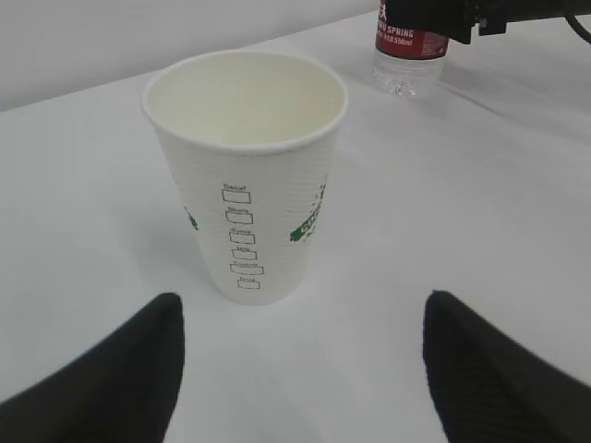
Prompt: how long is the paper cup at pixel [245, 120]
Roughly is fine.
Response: about 11 centimeters

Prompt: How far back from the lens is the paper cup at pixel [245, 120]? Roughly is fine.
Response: about 25 centimeters

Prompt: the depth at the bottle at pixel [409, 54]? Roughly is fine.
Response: about 41 centimeters

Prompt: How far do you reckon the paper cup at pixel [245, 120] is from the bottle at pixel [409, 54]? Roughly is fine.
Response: about 22 centimeters

